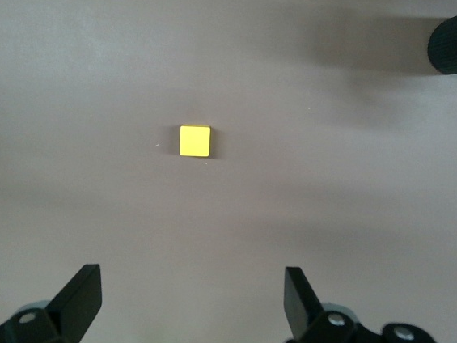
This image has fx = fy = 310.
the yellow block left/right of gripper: left
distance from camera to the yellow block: 52.5 centimeters
